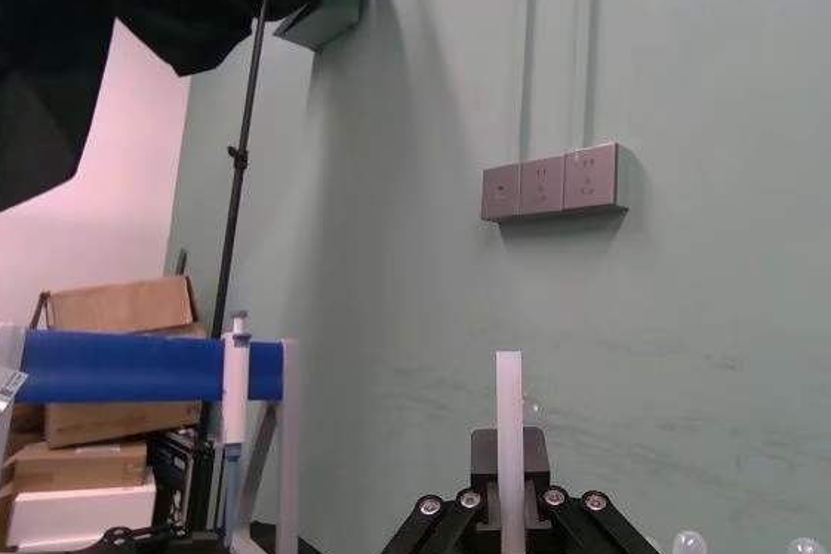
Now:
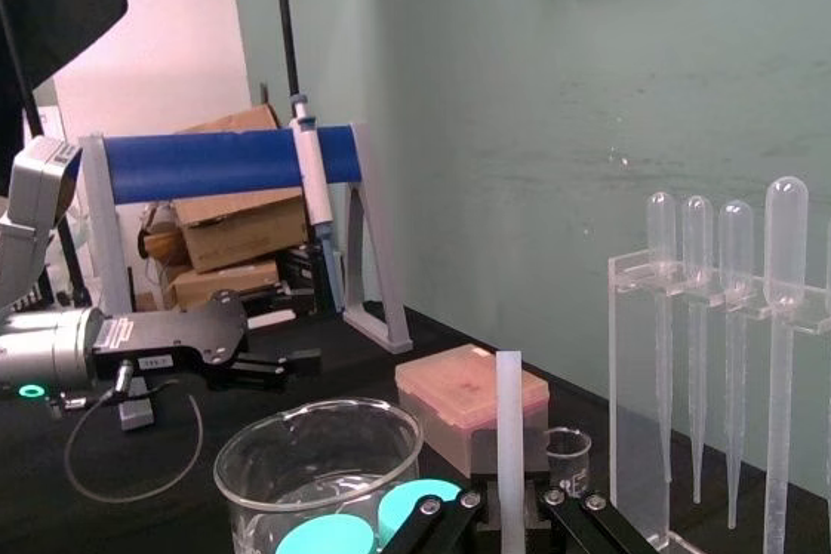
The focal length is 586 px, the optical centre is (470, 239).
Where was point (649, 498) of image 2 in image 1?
out of view
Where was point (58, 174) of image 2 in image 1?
[1, 407]
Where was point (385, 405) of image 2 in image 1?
out of view
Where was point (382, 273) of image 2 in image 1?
[283, 499]
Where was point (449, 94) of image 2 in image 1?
[375, 307]
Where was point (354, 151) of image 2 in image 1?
[281, 370]
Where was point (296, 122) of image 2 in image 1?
[231, 336]
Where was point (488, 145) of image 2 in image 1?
[405, 365]
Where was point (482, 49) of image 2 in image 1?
[414, 274]
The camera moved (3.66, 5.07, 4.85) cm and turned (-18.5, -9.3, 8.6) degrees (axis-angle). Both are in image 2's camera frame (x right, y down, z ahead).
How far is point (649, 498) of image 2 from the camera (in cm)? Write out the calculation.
In image 1: out of view, so can't triangulate
Depth by eye: about 33.4 cm
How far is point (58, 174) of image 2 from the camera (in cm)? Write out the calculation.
In image 1: (1, 407)
Lens distortion: small
With the camera's turn undone = (1, 407) rotated by (18.5, 9.3, -8.6) degrees = (170, 258)
Shift in x = 170 - 58 = 112 px
Pixels from centre = 170 - 470 = -300 px
Depth = (focal length * move right - pixels from centre * move ahead) / shift = (586 * 3.66 - (-300) * 4.85) / 112 = (2144.76 - (-1455)) / 112 = 3599.76 / 112 = 32.1 cm
